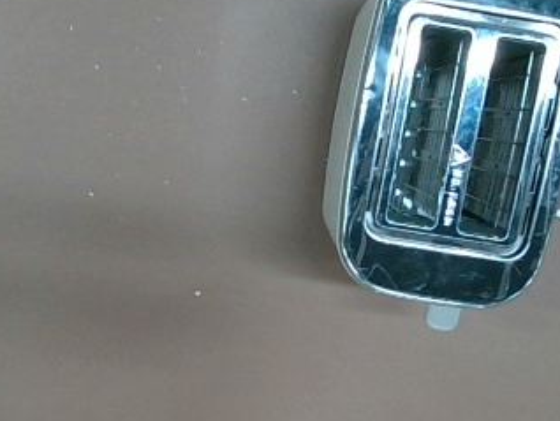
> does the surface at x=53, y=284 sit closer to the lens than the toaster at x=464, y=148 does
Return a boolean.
False
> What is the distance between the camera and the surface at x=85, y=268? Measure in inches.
I'd say 26.4 in.
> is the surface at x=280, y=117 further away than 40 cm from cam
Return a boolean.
True
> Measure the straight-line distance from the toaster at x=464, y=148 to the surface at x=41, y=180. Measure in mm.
I get 403 mm.
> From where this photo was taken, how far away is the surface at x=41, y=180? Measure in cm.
The surface at x=41, y=180 sits about 65.9 cm away.
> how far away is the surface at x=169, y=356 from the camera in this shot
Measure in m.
0.684 m.
